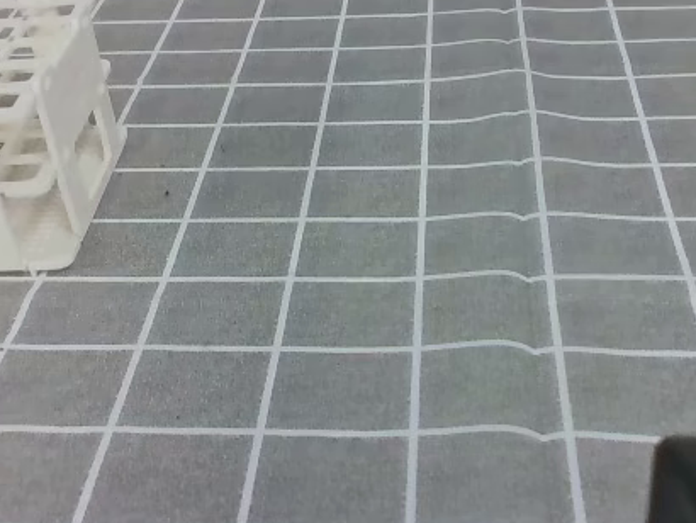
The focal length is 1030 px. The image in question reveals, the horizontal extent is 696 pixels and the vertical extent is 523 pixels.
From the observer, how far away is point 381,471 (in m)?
0.298

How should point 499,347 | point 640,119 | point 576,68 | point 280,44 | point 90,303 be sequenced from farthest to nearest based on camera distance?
point 280,44
point 576,68
point 640,119
point 90,303
point 499,347

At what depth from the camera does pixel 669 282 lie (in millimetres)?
360

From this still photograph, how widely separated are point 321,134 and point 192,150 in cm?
5.7

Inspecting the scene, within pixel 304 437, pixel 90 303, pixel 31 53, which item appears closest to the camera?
pixel 304 437

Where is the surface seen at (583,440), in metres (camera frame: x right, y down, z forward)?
(0.069, 0.053, 0.303)

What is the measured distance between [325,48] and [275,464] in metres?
0.282

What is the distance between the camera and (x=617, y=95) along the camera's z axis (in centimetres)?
46.9

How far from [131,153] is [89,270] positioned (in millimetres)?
84

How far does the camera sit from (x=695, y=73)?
0.481 m

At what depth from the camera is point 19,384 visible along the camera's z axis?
13.26 inches

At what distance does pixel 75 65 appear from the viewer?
1.300 feet

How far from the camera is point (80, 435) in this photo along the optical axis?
1.039 feet

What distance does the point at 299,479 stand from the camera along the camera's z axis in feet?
0.974

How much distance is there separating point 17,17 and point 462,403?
24.0 centimetres

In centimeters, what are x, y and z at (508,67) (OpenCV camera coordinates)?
(7.6, -9.3, 49.9)

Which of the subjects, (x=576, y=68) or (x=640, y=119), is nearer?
(x=640, y=119)

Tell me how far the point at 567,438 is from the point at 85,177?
0.218m

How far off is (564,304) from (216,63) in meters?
0.246

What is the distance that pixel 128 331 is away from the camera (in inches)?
14.00

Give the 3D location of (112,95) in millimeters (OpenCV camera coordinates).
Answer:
(-113, -80, 498)

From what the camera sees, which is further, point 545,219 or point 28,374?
point 545,219

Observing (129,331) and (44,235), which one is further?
(44,235)
